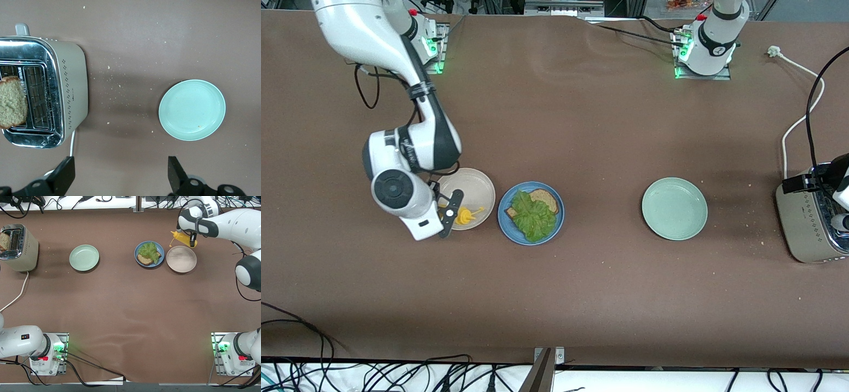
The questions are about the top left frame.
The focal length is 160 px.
1. Seen from my wrist camera, is the bread slice at (12, 102) above or below my line, and how far?
42 mm up
2. Give the sideways, vertical and forward/back distances from the fingertips to the chrome toaster at (60, 93).
140 mm to the left, 60 mm up, 174 mm forward
3. Report the distance the bread slice at (12, 102) lies ahead of the fingertips along the gripper's heading.
173 mm
